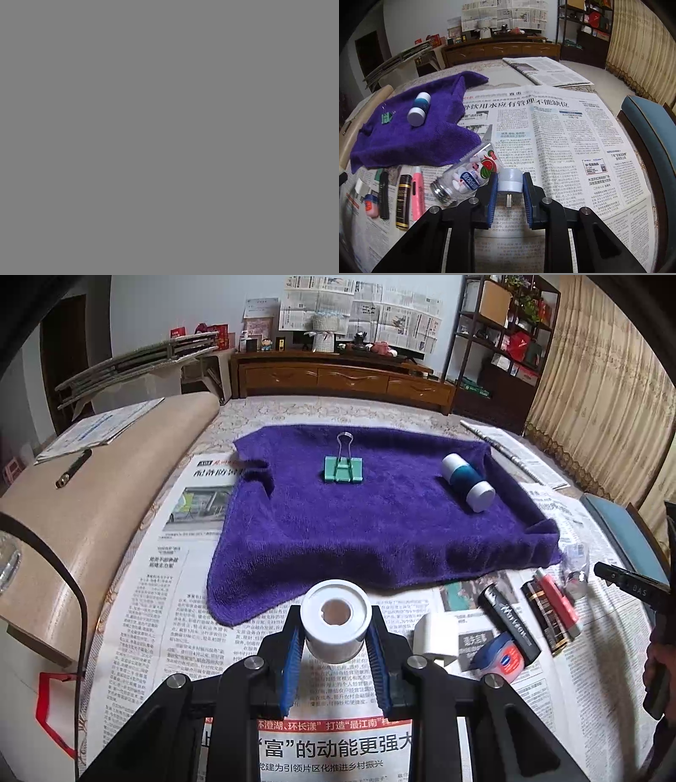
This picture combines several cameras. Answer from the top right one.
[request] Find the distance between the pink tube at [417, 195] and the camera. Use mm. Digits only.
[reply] 116
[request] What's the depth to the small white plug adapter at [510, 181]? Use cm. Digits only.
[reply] 10.1
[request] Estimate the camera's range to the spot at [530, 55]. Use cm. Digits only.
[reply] 161.8
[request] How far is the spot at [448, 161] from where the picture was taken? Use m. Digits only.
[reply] 0.156
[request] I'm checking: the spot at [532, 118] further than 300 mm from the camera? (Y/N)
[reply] N
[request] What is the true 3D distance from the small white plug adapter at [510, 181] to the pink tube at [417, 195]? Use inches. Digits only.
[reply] 4.5
